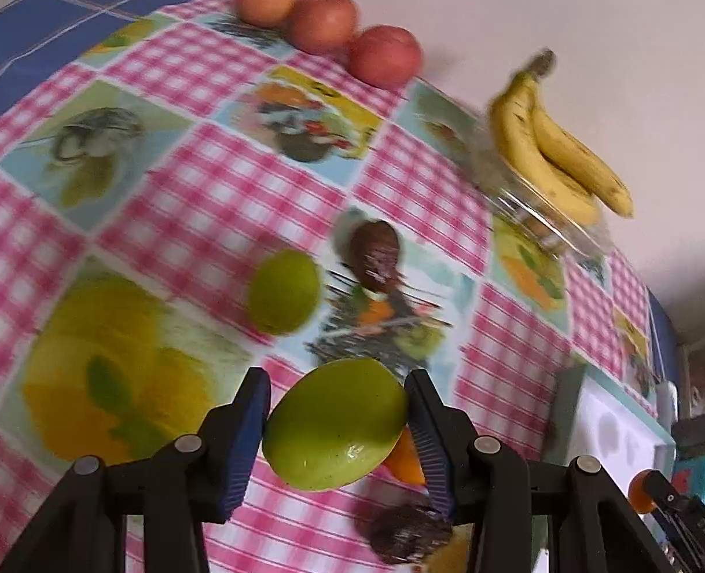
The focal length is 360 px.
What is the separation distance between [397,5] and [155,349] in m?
0.429

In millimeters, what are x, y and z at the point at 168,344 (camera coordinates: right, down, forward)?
(-96, 31, 166)

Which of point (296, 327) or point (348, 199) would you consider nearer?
point (296, 327)

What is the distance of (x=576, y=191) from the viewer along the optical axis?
292 mm

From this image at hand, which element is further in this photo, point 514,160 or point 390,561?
point 514,160

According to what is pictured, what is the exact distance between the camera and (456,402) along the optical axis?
0.225 metres

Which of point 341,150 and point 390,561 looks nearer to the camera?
point 390,561

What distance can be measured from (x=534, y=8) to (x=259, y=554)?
1.736 feet

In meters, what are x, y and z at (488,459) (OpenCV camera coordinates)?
(0.030, 0.038, 0.067)

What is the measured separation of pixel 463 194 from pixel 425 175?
1.67 inches

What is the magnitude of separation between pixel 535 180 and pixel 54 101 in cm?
41.3

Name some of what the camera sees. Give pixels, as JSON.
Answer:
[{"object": "clear container", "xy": [547, 223]}]

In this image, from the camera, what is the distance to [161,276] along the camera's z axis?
0.177m

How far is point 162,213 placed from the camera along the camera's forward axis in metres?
0.191

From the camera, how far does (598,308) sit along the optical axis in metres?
0.349

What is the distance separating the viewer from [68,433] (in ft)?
0.406

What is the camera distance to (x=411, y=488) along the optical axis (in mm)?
189

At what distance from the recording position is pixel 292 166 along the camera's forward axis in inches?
9.47
